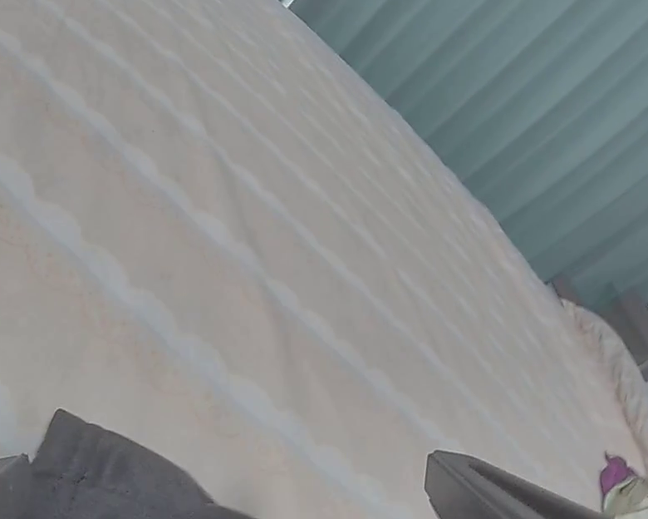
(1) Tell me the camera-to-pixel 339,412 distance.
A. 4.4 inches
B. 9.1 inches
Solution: B
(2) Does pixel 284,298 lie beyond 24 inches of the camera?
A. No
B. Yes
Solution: A
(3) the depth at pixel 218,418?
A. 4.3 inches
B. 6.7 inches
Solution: B
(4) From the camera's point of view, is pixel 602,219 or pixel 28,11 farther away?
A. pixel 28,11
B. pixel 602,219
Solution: B
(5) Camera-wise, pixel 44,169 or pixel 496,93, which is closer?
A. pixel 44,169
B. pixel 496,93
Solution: A
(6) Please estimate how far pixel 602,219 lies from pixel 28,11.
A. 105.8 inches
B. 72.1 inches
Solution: B
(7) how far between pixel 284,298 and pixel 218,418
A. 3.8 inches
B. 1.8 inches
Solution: A
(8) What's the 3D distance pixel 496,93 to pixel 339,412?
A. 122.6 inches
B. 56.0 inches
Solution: B
